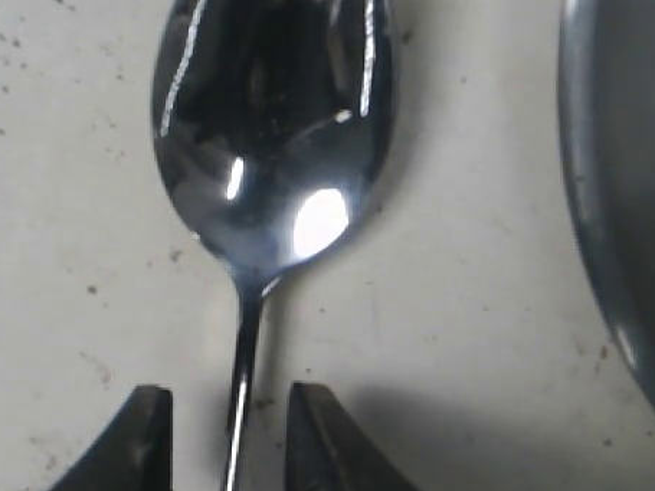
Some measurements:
State the distance between the gripper fingertips and the spoon at <275, 75>.
(A) 11.3 cm
(B) 6.0 cm

B

